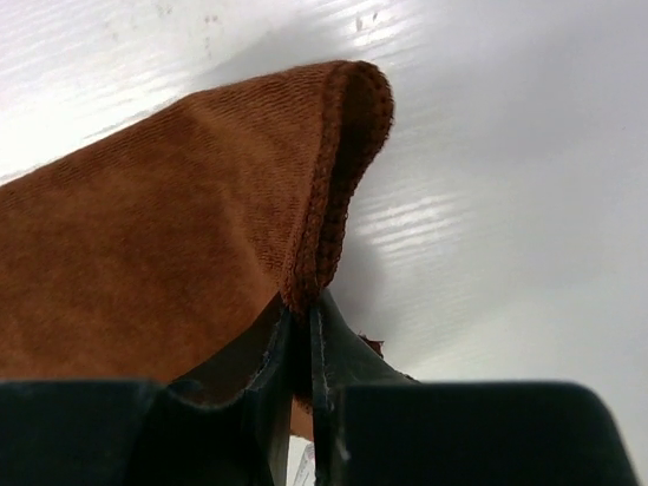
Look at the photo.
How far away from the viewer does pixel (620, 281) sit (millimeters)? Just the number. 218
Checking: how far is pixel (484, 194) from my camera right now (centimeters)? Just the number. 20.0
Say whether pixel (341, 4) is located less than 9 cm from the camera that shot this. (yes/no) No
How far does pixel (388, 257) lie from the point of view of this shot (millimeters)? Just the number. 208
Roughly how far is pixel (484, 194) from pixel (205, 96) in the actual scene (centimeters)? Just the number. 12.1
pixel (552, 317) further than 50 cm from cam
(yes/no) No
